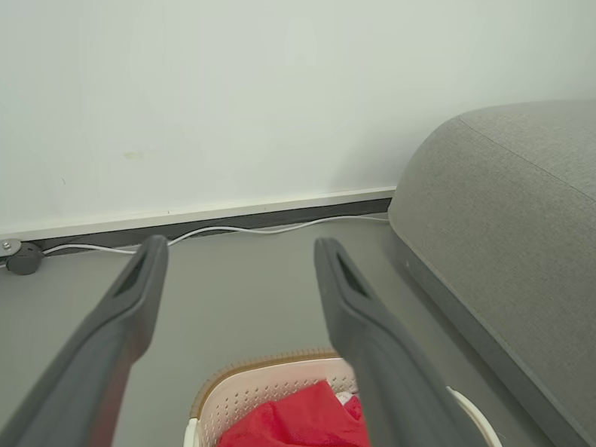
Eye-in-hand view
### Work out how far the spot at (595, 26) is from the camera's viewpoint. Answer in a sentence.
The spot at (595, 26) has a depth from the camera of 76.2 cm.

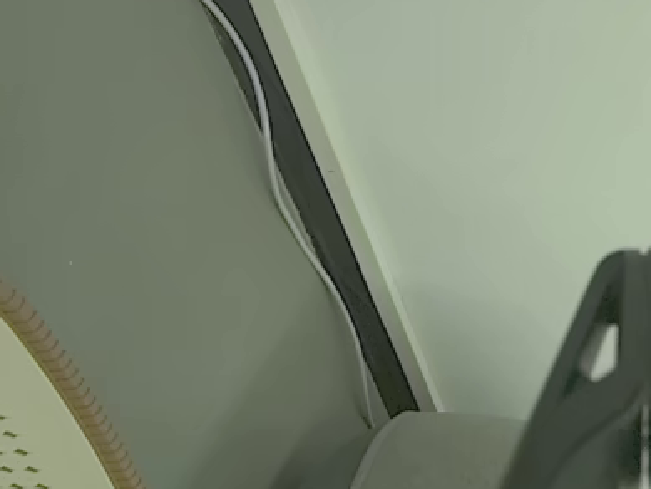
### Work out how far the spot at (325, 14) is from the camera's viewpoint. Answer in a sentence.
The spot at (325, 14) has a depth from the camera of 72.8 cm.

